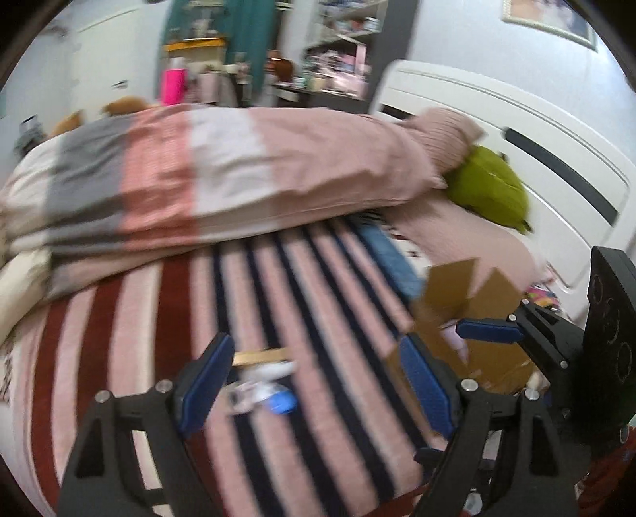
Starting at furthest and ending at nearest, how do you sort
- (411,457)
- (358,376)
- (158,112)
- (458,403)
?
(158,112)
(358,376)
(411,457)
(458,403)

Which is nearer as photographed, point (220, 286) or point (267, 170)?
point (220, 286)

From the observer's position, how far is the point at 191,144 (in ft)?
1.355

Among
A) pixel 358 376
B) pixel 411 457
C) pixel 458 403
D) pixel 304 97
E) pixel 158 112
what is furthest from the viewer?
pixel 304 97

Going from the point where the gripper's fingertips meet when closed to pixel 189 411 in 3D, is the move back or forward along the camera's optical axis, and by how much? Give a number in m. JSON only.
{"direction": "back", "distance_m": 0.068}

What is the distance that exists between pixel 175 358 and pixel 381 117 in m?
1.464

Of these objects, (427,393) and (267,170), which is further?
(267,170)

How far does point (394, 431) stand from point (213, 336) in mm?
293

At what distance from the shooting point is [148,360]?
272 millimetres

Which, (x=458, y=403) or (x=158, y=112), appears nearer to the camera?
(x=458, y=403)

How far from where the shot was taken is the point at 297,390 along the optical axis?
29.8 cm

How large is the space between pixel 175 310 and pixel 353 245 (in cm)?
39.7

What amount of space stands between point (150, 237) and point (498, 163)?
0.940 metres

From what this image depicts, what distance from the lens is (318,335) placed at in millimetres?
370

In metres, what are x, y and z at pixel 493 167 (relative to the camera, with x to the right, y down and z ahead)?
(0.537, -0.309, 0.553)

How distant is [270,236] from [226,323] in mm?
244

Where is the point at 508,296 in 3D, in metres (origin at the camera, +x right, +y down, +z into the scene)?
(0.281, 0.041, 0.276)

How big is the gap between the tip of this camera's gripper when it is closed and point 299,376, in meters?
0.217

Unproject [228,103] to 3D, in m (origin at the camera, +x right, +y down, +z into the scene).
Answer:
(-0.656, -1.227, 1.419)

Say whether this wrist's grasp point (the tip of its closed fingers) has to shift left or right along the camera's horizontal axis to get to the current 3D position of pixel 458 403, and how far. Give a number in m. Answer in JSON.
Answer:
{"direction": "right", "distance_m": 0.048}

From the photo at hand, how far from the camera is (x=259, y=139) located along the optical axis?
47.0 cm

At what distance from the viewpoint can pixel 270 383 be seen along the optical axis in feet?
0.966

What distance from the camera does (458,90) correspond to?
706mm

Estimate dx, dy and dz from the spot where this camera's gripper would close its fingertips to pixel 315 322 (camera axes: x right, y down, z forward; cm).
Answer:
(-0.2, 5.1, 25.5)

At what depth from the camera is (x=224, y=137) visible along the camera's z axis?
0.444m

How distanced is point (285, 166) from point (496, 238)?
56.4 cm

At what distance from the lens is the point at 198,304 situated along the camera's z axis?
14.46 inches
